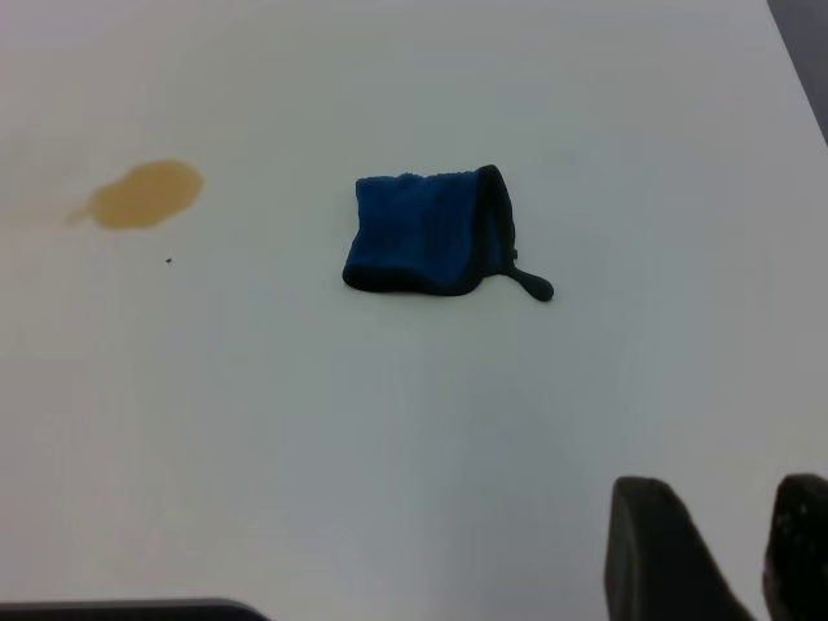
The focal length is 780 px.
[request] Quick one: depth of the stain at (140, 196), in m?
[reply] The depth is 0.621 metres.
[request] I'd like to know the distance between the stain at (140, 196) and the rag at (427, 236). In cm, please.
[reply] About 23.2 centimetres apart.
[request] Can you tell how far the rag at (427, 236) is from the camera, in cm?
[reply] Close to 57.4 centimetres.
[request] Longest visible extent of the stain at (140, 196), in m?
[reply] Roughly 0.086 metres at its longest.
